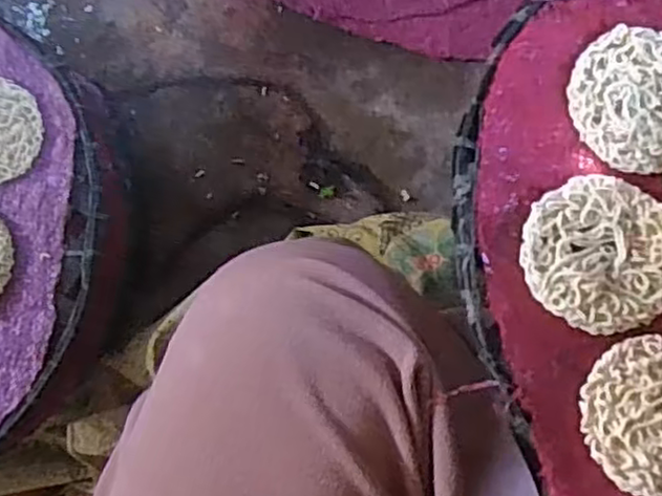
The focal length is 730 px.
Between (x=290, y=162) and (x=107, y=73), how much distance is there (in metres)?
0.161

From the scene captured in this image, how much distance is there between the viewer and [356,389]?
36.1 cm

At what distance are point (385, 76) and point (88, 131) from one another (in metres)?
0.245

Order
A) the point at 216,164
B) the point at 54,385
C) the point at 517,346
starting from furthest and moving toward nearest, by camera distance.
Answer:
1. the point at 216,164
2. the point at 54,385
3. the point at 517,346

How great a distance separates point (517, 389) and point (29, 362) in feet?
1.020

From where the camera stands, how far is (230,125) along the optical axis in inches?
22.44

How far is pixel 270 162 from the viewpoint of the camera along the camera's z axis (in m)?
0.577

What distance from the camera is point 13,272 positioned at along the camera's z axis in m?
0.477

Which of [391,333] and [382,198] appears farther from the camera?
[382,198]

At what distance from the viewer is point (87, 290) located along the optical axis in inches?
18.84

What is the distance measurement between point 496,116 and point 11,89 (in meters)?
0.330

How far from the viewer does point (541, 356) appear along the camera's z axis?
355mm

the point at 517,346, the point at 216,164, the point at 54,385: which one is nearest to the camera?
the point at 517,346

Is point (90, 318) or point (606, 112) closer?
point (606, 112)

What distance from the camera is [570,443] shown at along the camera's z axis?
1.135 feet

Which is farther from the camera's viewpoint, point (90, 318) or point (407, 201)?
point (407, 201)

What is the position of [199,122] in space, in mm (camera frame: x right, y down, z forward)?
(-102, -98, 561)

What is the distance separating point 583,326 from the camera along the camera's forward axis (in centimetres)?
35.7

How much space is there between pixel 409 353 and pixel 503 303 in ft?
0.169

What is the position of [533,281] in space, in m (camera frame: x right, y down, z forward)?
(0.097, 0.016, 0.358)

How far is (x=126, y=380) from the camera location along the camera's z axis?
49.4 centimetres

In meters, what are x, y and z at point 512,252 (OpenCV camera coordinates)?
(0.089, 0.002, 0.364)

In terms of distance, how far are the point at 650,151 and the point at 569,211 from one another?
0.054 metres
